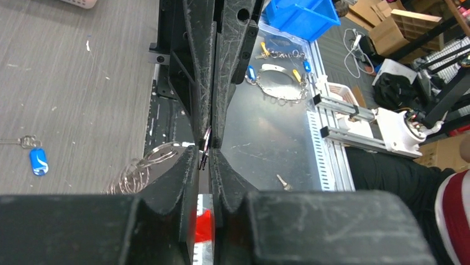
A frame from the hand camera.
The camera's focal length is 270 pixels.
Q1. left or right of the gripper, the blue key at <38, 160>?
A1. Left.

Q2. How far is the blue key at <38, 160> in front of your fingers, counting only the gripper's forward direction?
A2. 14.8 centimeters.

